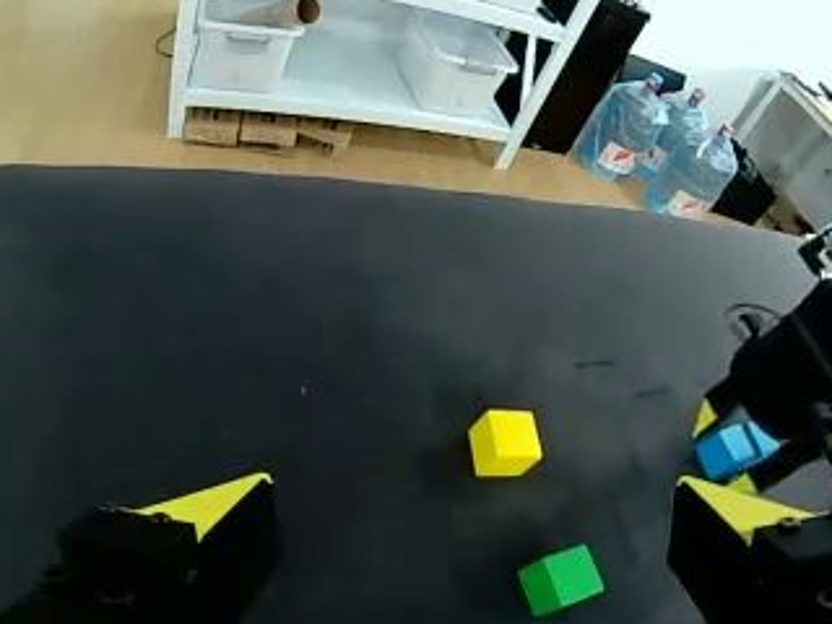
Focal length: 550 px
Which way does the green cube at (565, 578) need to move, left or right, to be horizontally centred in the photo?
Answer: left
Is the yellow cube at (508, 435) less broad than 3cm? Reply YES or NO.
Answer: NO
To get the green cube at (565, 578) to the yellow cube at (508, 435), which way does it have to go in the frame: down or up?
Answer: up
